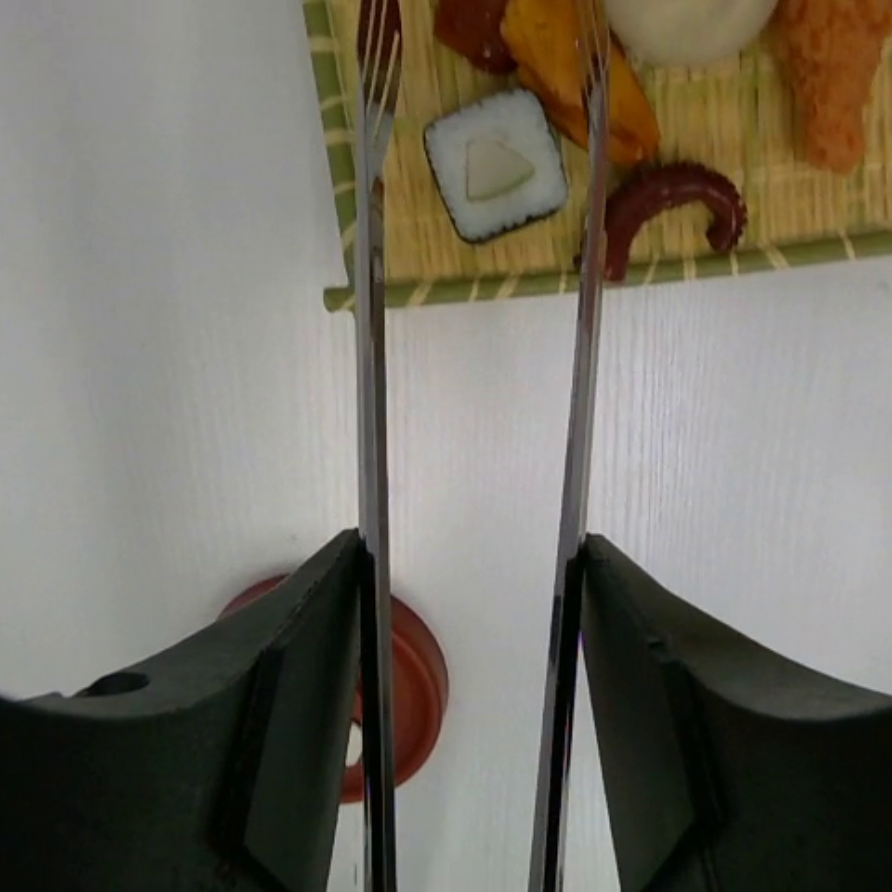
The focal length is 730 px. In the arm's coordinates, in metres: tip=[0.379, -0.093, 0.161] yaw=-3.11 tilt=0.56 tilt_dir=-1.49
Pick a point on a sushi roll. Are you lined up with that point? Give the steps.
Sushi roll: at (493, 153)
Where the gripper would land: (493, 391)
Offset right in the picture ≈ -0.001 m
Offset up in the picture ≈ 0.086 m
Picture right, in the arm's axes = (cos(yaw), sin(yaw)) = (cos(-3.11), sin(-3.11)) = (-1.000, -0.032)
Picture up, in the arm's axes = (-sin(yaw), cos(yaw)) = (0.032, -1.000)
Move = offset right * picture right + offset up * picture up = -0.001 * (-1.000, -0.032) + 0.086 * (0.032, -1.000) = (0.004, -0.086) m
New position = tip + move = (0.379, -0.093) + (0.004, -0.086) = (0.383, -0.179) m
Distance to move = sqrt(0.004^2 + (-0.086)^2) = 0.086 m
Lined up (within 0.02 m)? 0.086 >= 0.02, so no
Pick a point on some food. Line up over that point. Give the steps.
Food: at (662, 32)
Where the gripper would land: (493, 391)
Offset right in the picture ≈ 0.050 m
Offset up in the picture ≈ 0.120 m
Picture right, in the arm's axes = (cos(yaw), sin(yaw)) = (cos(-3.11), sin(-3.11)) = (-1.000, -0.032)
Picture up, in the arm's axes = (-sin(yaw), cos(yaw)) = (0.032, -1.000)
Move = offset right * picture right + offset up * picture up = 0.050 * (-1.000, -0.032) + 0.120 * (0.032, -1.000) = (-0.046, -0.122) m
New position = tip + move = (0.379, -0.093) + (-0.046, -0.122) = (0.333, -0.215) m
Distance to move = sqrt((-0.046)^2 + (-0.122)^2) = 0.130 m
Lined up before moving (within 0.02 m)? 0.130 >= 0.02, so no
